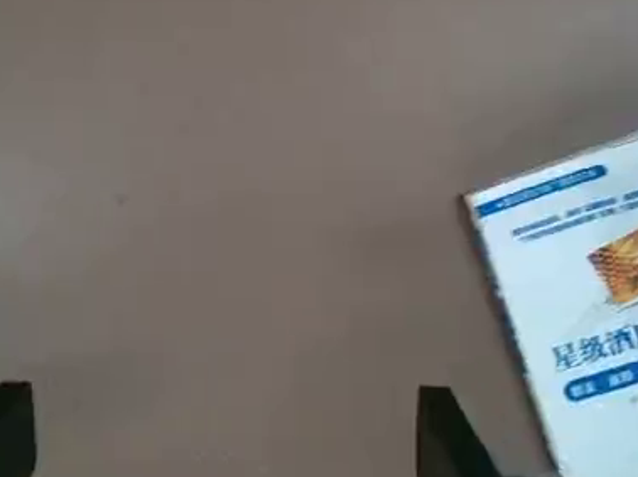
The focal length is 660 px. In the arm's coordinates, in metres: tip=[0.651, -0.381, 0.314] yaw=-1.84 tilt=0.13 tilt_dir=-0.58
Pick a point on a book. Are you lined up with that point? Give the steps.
Book: at (635, 270)
Spot straight below the gripper: (243, 251)
Error right in the image ≈ 0.265 m
Error up in the image ≈ -0.011 m
Image right, in the arm's axes = (cos(yaw), sin(yaw)) = (cos(-1.84), sin(-1.84)) = (-0.266, -0.964)
Image up, in the arm's axes = (-sin(yaw), cos(yaw)) = (0.964, -0.266)
Move = error right · image right + error up · image up = 0.265 · (-0.266, -0.964) + (-0.011) · (0.964, -0.266) = (-0.081, -0.253) m
Goal = tip + move = (0.651, -0.381) + (-0.081, -0.253) = (0.570, -0.634) m
Length of the move = √((-0.081)² + (-0.253)²) = 0.266 m
Lined up (within 0.02 m)? 0.266 ≥ 0.02, so no
